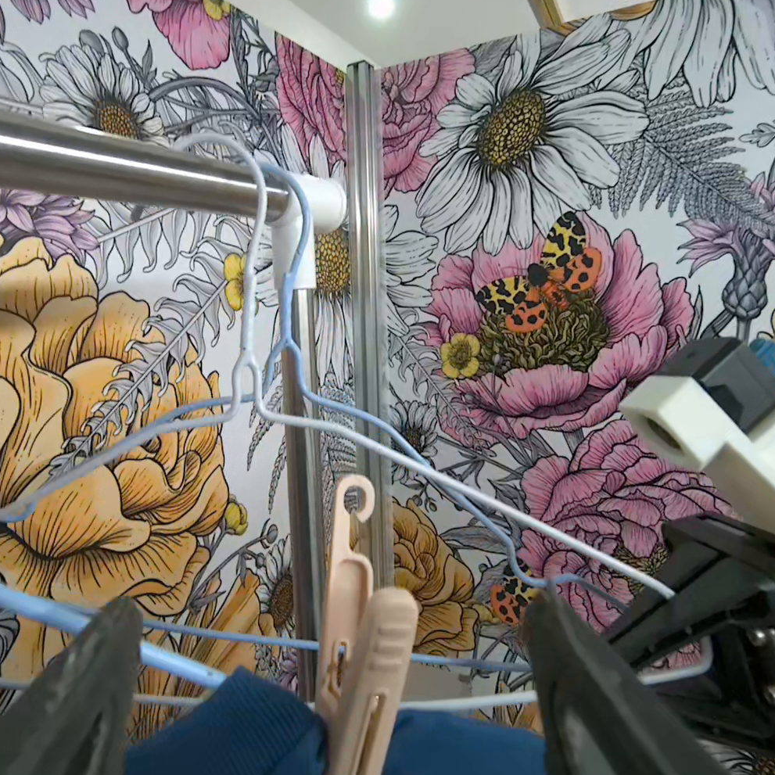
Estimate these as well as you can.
Is the navy t-shirt at (238, 761) closer to the right or left edge of the photo? Answer in JSON.
Answer: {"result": "left"}
If a hook dragged the navy t-shirt at (238, 761) horizontally until it lined up with the picture's centre, would it move left or right? Answer in JSON.
Answer: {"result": "right"}
